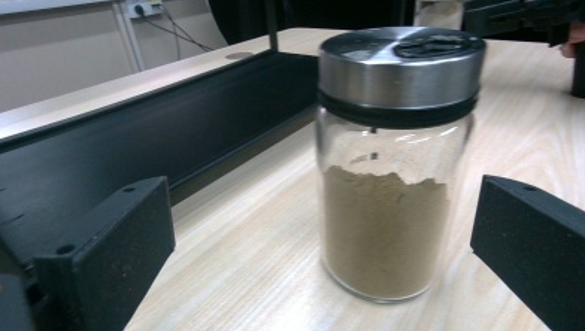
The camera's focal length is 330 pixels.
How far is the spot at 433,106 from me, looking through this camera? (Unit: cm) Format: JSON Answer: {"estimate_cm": 13.7}
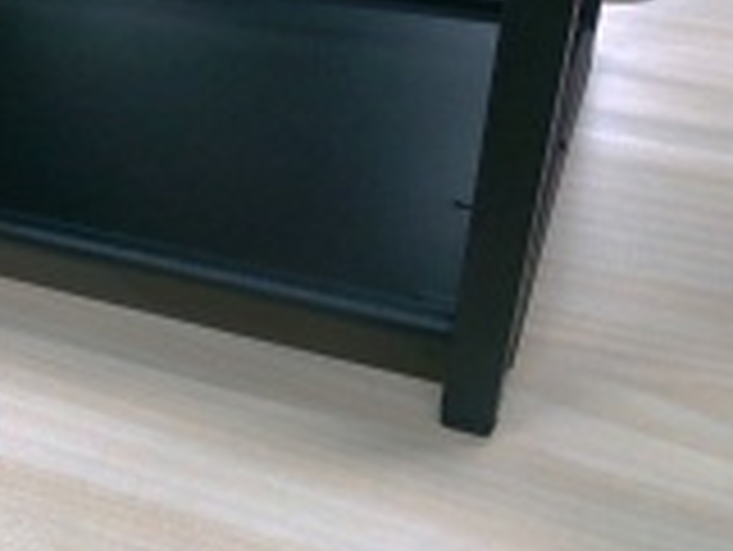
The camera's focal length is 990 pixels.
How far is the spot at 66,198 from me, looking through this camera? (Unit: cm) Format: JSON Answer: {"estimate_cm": 26.9}
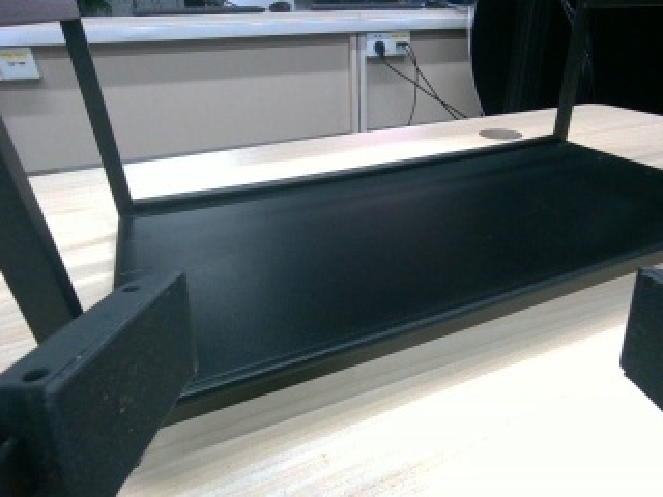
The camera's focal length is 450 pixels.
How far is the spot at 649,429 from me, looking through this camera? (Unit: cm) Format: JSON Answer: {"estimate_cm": 17.4}
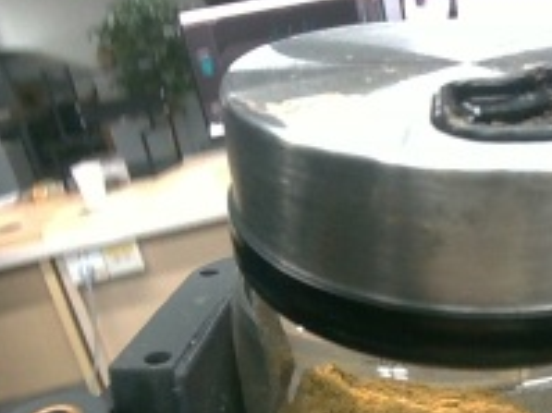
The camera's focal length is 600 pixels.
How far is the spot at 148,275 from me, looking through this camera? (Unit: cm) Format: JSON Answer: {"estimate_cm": 155.3}
